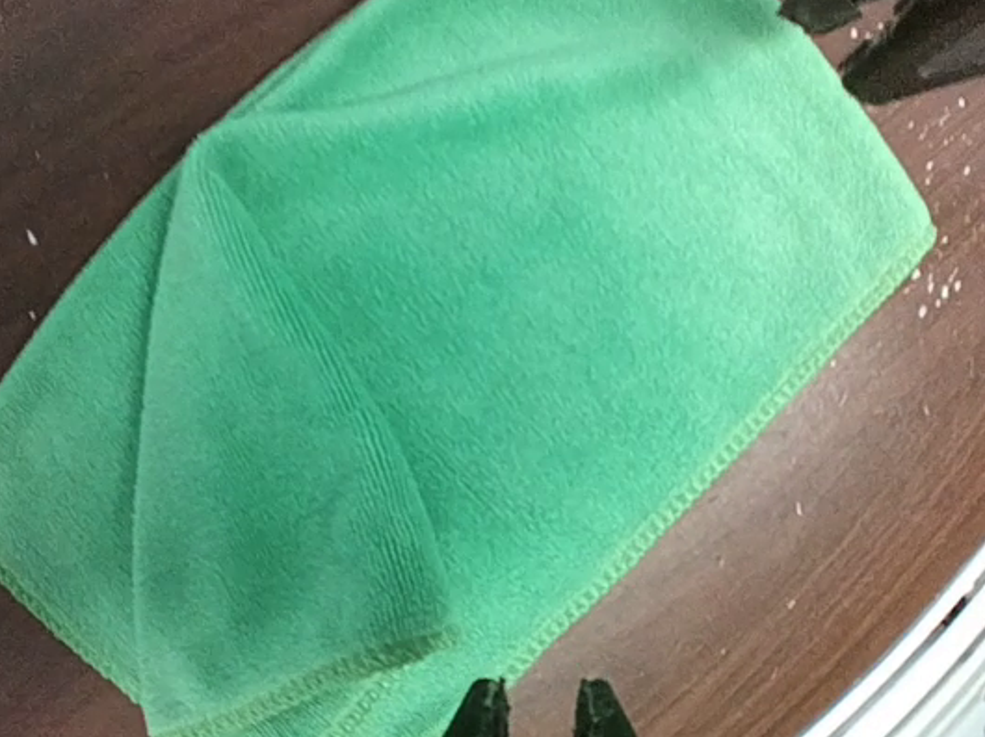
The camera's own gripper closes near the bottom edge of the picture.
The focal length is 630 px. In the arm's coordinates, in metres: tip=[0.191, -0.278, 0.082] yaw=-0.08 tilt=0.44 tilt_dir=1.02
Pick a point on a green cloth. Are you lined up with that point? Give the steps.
Green cloth: at (448, 318)
Going straight down, the gripper lands at: (489, 588)
Gap right in the image ≈ -0.010 m
Gap up in the image ≈ 0.066 m
Image right, in the arm's axes = (cos(yaw), sin(yaw)) = (cos(-0.08), sin(-0.08)) = (0.997, -0.080)
Image up, in the arm's axes = (-sin(yaw), cos(yaw)) = (0.080, 0.997)
Move = gap right × image right + gap up × image up = -0.010 × (0.997, -0.080) + 0.066 × (0.080, 0.997) = (-0.005, 0.067) m
Goal = tip + move = (0.191, -0.278) + (-0.005, 0.067) = (0.186, -0.211) m
Length of the move = √((-0.005)² + 0.067²) = 0.067 m
Lined up (within 0.02 m)? 0.067 ≥ 0.02, so no
